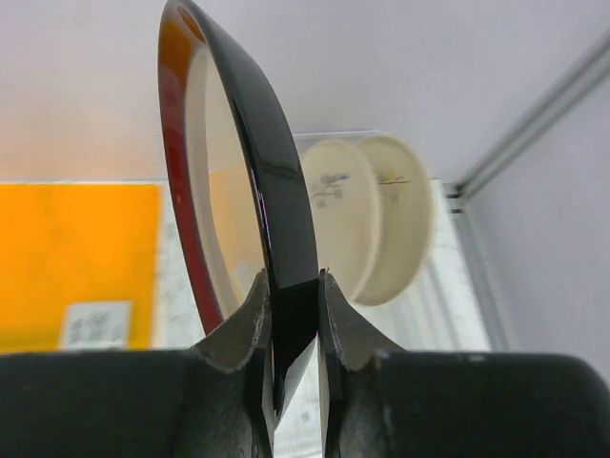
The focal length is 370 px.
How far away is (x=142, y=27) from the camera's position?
0.335 meters

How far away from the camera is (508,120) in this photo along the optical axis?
0.527 metres

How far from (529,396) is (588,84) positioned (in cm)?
53.9

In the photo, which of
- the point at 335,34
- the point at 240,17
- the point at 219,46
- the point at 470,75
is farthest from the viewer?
the point at 470,75

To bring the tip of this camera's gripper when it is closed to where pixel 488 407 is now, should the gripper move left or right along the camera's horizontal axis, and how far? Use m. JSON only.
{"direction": "right", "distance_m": 0.017}

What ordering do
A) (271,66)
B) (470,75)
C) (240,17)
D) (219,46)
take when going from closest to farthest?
1. (219,46)
2. (240,17)
3. (271,66)
4. (470,75)

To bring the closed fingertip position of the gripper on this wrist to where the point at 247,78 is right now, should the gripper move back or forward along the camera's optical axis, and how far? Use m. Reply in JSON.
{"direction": "back", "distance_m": 0.034}

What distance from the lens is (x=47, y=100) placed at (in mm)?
396

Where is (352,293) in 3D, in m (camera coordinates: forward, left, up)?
(0.366, -0.048, -0.062)

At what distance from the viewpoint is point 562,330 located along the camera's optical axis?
1.583ft

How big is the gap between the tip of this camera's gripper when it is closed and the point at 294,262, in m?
0.039

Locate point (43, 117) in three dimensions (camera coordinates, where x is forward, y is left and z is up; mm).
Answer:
(416, 293, 126)

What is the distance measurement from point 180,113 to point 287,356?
0.179m

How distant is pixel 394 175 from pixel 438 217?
25.3cm

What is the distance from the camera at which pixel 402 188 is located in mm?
406

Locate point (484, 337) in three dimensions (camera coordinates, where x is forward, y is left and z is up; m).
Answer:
(0.553, -0.271, -0.160)

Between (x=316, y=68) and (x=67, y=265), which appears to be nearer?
(x=316, y=68)

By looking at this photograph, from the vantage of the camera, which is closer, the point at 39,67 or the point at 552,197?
the point at 39,67

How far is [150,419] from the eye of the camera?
1.24 inches

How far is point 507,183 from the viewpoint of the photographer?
56.3 centimetres

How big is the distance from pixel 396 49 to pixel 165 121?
27.3 cm

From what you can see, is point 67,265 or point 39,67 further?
point 67,265

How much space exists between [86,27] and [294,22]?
0.187 metres

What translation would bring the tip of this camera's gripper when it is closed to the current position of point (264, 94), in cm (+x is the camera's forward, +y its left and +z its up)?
(-2.9, 1.1, 6.4)

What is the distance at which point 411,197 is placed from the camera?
394 millimetres

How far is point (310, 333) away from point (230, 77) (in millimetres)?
81

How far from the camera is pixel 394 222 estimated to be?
409 millimetres
